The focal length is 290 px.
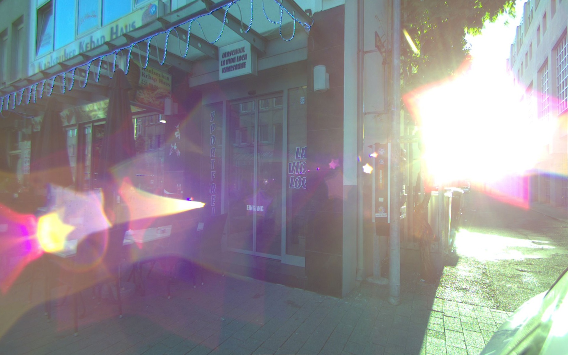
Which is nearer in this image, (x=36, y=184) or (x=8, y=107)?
(x=36, y=184)

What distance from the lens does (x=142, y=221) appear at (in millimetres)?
5499

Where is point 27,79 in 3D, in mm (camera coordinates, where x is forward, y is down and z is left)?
(6227, -1935, 5371)

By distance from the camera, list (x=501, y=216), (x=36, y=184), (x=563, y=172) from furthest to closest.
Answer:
1. (x=563, y=172)
2. (x=501, y=216)
3. (x=36, y=184)

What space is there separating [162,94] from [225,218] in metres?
2.57

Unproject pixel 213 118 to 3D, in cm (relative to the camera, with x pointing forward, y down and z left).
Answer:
(540, -99, 124)

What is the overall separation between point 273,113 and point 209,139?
7.00 feet

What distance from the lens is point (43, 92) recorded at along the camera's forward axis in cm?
714

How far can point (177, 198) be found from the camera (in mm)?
5225

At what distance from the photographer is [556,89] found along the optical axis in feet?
62.9

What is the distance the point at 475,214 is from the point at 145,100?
56.3 ft

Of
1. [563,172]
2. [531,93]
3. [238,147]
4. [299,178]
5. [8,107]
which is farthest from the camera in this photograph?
[531,93]

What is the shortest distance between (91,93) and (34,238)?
139 inches

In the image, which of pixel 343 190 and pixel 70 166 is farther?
pixel 70 166

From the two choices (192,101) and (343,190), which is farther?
(192,101)

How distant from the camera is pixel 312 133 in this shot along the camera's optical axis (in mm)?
3900

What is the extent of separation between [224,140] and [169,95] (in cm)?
124

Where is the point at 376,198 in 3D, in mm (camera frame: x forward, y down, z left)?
(3934, 321, -1294)

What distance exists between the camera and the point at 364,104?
4.09 meters

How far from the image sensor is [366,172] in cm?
440

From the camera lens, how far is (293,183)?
447 centimetres

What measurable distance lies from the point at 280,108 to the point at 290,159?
302 centimetres

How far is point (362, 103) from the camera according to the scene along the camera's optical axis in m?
4.10
